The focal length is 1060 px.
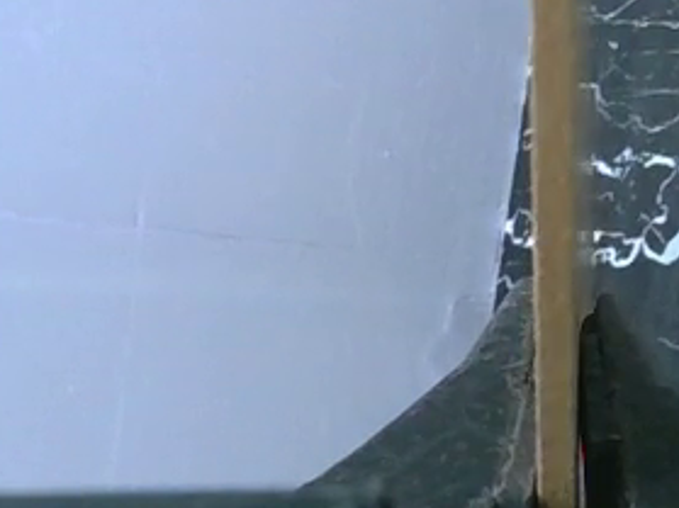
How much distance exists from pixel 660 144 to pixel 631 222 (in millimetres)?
49

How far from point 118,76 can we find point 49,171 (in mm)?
62

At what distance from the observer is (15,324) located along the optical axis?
0.61m

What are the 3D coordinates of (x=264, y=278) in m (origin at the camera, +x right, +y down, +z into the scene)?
(-0.041, 0.014, 0.659)

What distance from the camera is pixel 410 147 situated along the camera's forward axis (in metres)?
0.68

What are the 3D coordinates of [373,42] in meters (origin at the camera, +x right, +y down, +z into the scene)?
(0.023, -0.131, 0.656)

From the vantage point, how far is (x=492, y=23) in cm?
68.1

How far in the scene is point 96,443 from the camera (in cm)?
64.2

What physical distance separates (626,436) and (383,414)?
619mm

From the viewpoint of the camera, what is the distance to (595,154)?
2.008 ft

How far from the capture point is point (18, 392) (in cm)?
62.2

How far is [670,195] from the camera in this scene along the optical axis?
54.9cm

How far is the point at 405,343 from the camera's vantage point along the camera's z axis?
0.70 metres

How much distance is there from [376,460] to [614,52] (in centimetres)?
55.1

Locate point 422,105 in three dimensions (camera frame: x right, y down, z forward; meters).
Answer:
(0.054, -0.095, 0.674)

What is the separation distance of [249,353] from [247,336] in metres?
0.01

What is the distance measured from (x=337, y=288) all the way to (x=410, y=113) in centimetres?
11.9

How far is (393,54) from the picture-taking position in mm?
663
